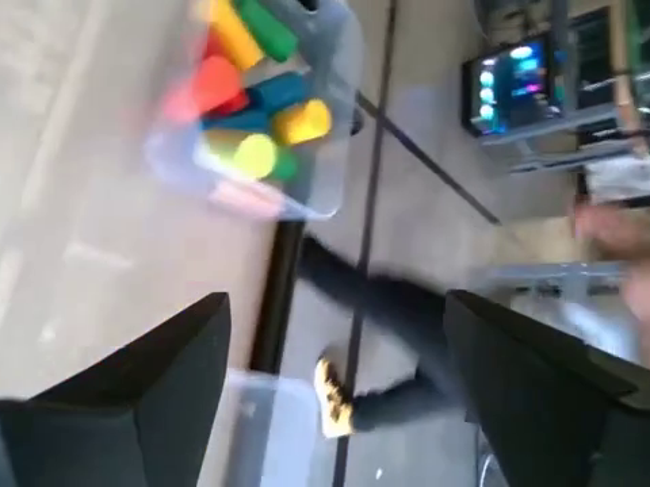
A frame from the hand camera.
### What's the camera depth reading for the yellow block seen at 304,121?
0.356 m

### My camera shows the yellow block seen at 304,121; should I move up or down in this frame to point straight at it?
up

